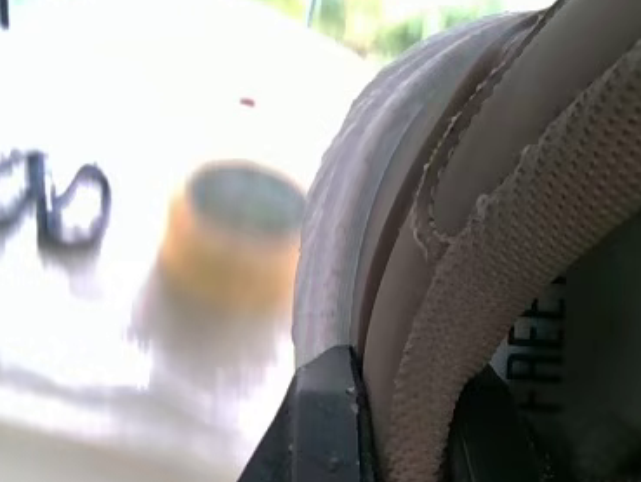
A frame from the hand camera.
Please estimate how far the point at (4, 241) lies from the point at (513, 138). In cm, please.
Roughly 40.4 centimetres.
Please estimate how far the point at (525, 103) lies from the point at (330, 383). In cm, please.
Roughly 3.4 centimetres.
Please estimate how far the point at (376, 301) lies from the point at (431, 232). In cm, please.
Roughly 1.5 centimetres.
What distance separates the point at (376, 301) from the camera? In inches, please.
I'd say 3.1 inches.
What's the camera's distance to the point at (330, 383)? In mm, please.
Somewhere near 72 millimetres.
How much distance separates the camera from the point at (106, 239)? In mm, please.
Depth: 432 millimetres.
